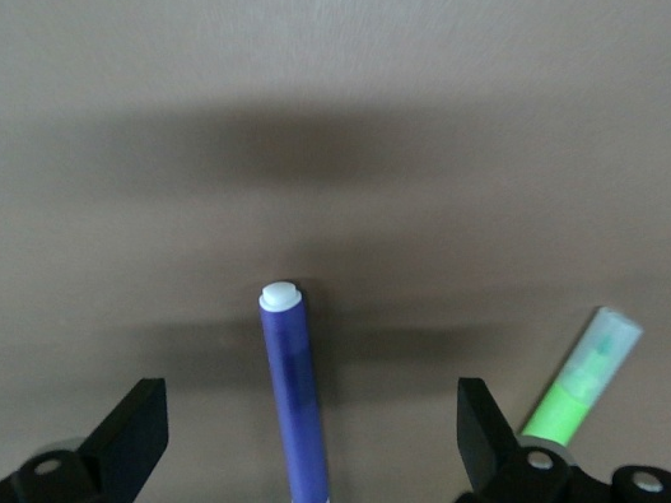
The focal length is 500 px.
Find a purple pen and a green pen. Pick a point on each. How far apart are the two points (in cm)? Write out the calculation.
Purple pen: pixel (294, 389), depth ≈ 18.6 cm
Green pen: pixel (582, 383), depth ≈ 18.9 cm
Offset in the image plane ≈ 11.1 cm
Depth offset = 18.9 - 18.6 = 0.3 cm
Straight-line distance = √(offset in the image plane² + depth offset²) = √(11.1² + 0.3²) = 11.1 cm
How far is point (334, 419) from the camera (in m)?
0.200
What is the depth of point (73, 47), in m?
0.158
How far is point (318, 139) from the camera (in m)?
0.169
